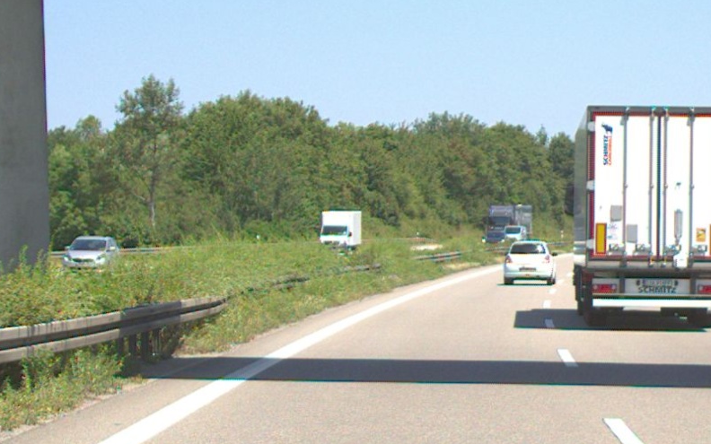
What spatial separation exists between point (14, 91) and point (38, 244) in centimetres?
179

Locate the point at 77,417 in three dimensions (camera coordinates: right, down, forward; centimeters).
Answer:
(-232, 163, 2576)

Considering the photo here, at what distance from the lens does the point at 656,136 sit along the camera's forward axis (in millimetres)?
54146

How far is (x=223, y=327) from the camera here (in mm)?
43829

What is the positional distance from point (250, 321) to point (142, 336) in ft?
37.5

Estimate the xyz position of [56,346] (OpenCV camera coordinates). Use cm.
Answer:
(-272, 113, 2804)

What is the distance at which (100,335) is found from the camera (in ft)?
101

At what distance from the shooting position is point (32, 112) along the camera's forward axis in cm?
3609

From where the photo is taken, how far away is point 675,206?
178 feet

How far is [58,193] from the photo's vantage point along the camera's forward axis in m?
36.2

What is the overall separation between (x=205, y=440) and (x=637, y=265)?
1304 inches

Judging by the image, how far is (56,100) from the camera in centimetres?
3616

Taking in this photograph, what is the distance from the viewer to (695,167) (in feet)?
178

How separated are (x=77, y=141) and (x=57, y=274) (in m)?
5.43

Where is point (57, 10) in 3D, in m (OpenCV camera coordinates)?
(-3.49, -2.46, 36.15)

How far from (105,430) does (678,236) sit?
30.6 meters

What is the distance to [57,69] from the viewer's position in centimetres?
3614
